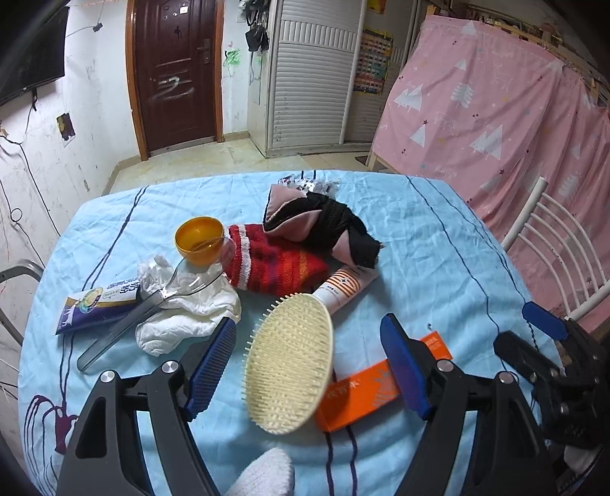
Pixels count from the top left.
The image puts the light blue cloth at pixel [419, 244] at a depth of 8.8 inches.
The difference in camera distance, the red striped sock at pixel [271, 263] minus the crumpled white tissue at pixel [183, 309], is 1.3 inches.
Measured from the camera, the cream oval brush at pixel [290, 363] is 4.1 inches away.
The camera sees the point at [441, 97] at a depth of 38.8 inches.
Looking at the orange box at pixel [366, 389] and the orange bowl at pixel [198, 239], the camera sits closer to the orange box.
Measured from the camera, the farther of the point at [345, 183] and the orange-striped tube at pixel [343, 286] is the point at [345, 183].
The depth of the point at [386, 332] is 4.2 inches.
